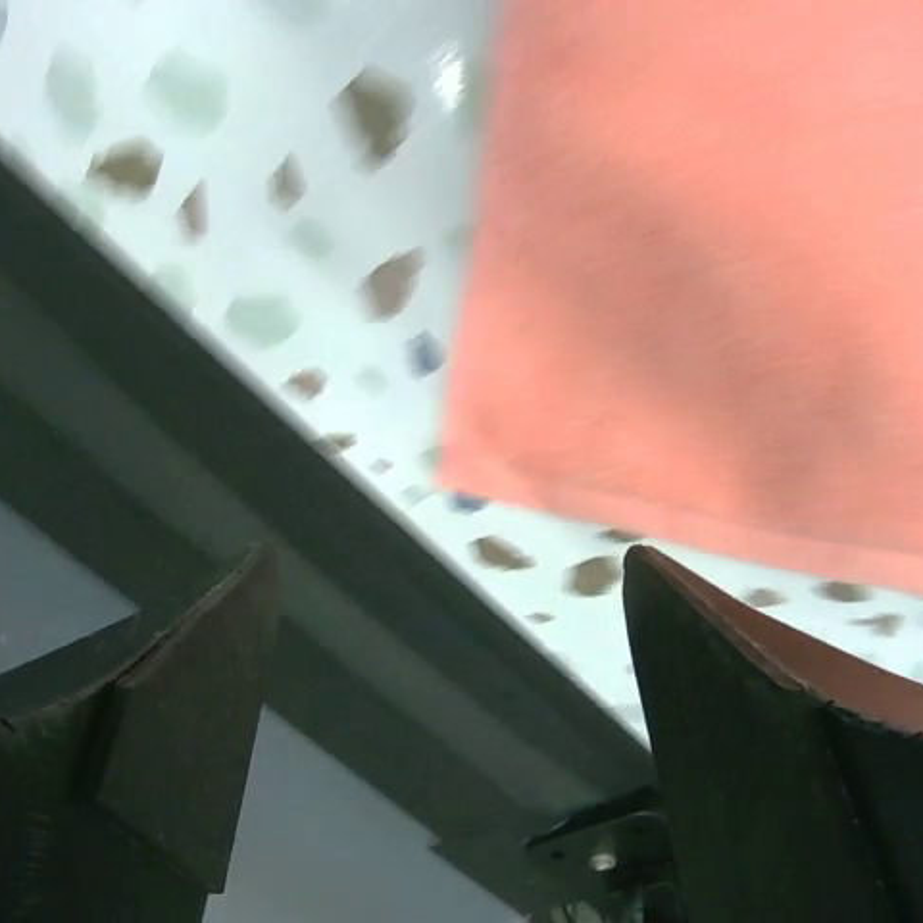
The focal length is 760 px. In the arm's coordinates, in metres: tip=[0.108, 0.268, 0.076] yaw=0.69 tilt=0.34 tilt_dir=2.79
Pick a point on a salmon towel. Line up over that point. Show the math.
Salmon towel: pixel (760, 325)
Spot straight below the gripper: (500, 394)
Error right in the picture: about 0.064 m
Error up in the picture: about 0.025 m
Picture right, in the arm's axes = (cos(yaw), sin(yaw)) = (cos(0.69), sin(0.69)) = (0.771, 0.637)
Picture up, in the arm's axes = (-sin(yaw), cos(yaw)) = (-0.637, 0.771)
Move = error right * picture right + error up * picture up = 0.064 * (0.771, 0.637) + 0.025 * (-0.637, 0.771) = (0.033, 0.060) m
Goal = tip + move = (0.108, 0.268) + (0.033, 0.060) = (0.141, 0.328) m
Distance to move = sqrt(0.033^2 + 0.060^2) = 0.068 m
Lined up before moving (within 0.02 m)? 0.068 >= 0.02, so no
